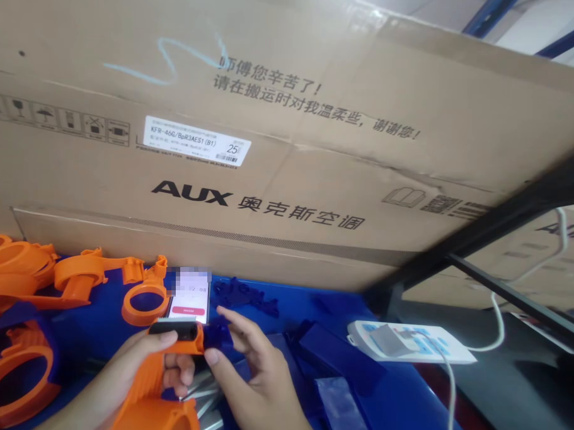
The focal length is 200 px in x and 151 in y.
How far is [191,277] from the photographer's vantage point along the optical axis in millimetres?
414

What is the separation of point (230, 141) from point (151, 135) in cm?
10.9

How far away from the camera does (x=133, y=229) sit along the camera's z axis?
31.6 centimetres

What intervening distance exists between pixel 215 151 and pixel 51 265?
16.07 inches

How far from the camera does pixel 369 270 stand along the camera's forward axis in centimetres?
56.3

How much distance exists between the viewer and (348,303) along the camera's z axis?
22.85 inches

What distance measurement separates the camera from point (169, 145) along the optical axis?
9.42 inches

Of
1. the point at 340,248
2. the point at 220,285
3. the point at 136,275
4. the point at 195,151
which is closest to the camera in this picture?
the point at 195,151

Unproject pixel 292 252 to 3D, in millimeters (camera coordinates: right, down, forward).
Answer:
(7, 107, 466)

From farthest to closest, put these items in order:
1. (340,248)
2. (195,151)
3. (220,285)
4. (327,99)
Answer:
(340,248) > (220,285) > (327,99) > (195,151)

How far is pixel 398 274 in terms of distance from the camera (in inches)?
23.03

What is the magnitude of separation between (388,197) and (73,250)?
646 millimetres

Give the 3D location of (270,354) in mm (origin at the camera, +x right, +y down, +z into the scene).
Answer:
(-20, 198, 230)

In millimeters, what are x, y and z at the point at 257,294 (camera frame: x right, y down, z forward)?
(-65, 231, 454)

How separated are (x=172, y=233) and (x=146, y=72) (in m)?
0.318

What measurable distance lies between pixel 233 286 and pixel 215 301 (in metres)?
0.061

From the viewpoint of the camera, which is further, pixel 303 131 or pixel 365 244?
pixel 365 244

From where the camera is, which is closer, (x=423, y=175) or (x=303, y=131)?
(x=303, y=131)

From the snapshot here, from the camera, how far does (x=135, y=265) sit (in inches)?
14.30

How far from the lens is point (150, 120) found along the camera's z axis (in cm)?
21.2

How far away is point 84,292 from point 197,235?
0.783 ft

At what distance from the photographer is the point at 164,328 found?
19.5 centimetres

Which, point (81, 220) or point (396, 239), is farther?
point (396, 239)
